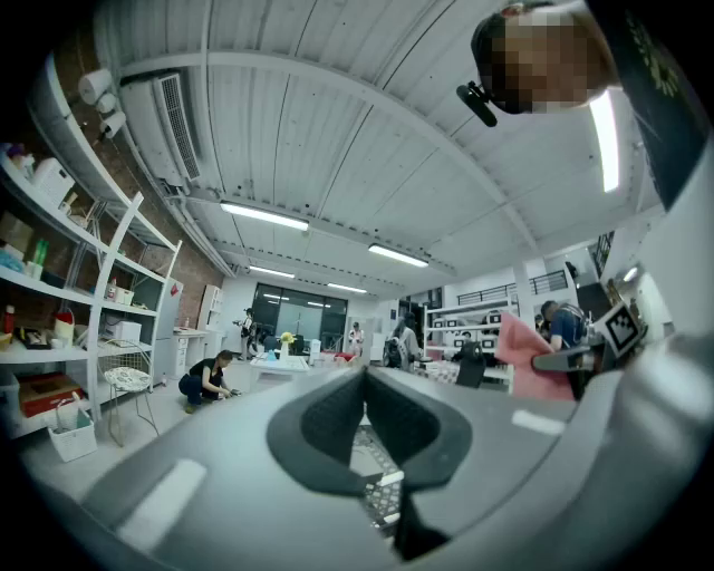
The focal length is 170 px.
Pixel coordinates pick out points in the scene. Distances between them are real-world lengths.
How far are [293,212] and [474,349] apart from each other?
2839 mm

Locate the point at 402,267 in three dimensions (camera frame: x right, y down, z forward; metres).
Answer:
(1.025, -0.435, 4.021)

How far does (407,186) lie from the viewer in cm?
181.4

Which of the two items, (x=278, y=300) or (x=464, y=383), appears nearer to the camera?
(x=464, y=383)

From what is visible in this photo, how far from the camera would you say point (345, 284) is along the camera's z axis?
486.6cm

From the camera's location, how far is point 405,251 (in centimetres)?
327.6

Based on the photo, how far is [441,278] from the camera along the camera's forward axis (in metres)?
4.416

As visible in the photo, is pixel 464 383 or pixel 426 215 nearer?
pixel 464 383

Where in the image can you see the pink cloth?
(524, 360)

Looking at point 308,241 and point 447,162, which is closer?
point 447,162

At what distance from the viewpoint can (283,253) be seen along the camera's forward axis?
12.583 ft

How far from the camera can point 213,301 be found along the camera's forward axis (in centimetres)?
364.2

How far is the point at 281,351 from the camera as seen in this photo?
5.890 feet

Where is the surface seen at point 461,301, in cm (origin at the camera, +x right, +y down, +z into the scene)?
(554.4, 92.6, 839.8)

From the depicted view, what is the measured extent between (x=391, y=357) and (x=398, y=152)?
240.4cm

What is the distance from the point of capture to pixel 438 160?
4.607 ft

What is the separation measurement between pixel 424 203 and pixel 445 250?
139.2 centimetres

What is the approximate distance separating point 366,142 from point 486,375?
3.448 m
